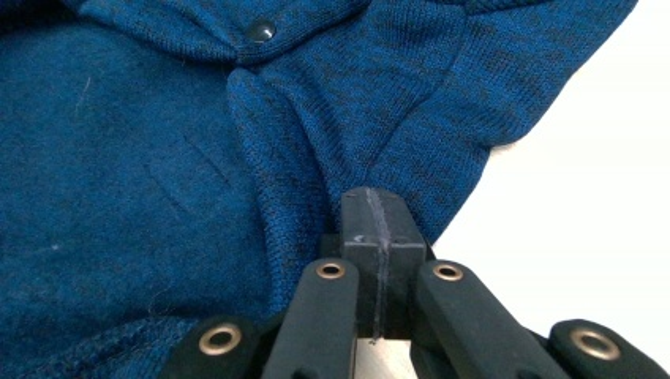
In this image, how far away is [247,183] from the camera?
4.05 inches

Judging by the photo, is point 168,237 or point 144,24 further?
point 144,24

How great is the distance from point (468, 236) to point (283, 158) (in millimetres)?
67

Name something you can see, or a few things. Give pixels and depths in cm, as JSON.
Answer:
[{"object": "knit", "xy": [119, 158], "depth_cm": 12.7}]

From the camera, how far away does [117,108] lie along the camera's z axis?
14.0 cm

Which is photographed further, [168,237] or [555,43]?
[555,43]

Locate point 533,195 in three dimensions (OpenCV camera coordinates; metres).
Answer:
(0.070, 0.002, 0.120)

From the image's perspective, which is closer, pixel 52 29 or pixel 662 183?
pixel 662 183

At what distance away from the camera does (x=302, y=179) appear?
0.318 ft

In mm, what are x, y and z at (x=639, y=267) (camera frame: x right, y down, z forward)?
(97, 25, 109)

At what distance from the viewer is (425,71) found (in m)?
0.117

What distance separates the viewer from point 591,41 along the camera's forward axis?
11.5 cm

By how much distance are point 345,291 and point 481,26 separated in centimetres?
11.9

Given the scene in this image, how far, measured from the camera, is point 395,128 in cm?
10.7

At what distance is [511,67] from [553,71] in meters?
0.013

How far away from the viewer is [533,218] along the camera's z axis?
0.383 feet

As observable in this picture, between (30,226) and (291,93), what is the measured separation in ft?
0.286

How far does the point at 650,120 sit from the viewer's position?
0.420 feet
